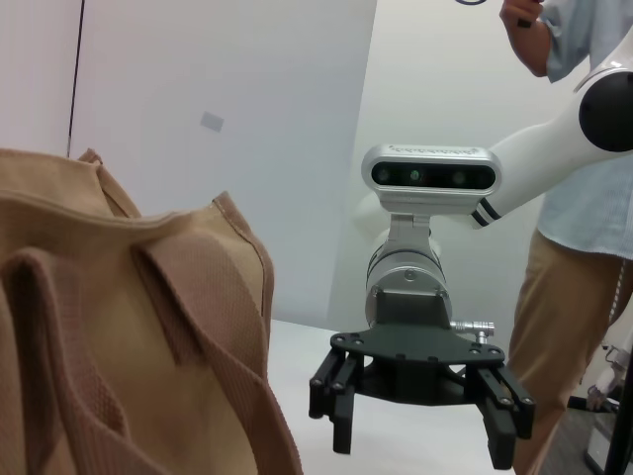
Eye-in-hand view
<question>how far apart the point at (163, 88) and the point at (378, 122)
Measure in cm. Roughly is fine.</question>
<answer>Looks like 117 cm.</answer>
<question>how far apart the point at (336, 122) and the point at (291, 32)
Measure in cm. Roughly is fine.</question>
<answer>Looks like 14 cm.</answer>
<question>how far apart the point at (349, 96) and the point at (397, 37)
Measure in cm. Roughly is fine.</question>
<answer>Looks like 114 cm.</answer>
<question>Tell me if the point at (163, 88) is nearer to the camera than 200 cm. Reply YES or NO.</question>
<answer>YES</answer>
<question>What is the distance between the camera and the point at (349, 96) (cm)? Roughly is fine.</question>
<answer>It's 86 cm away.</answer>
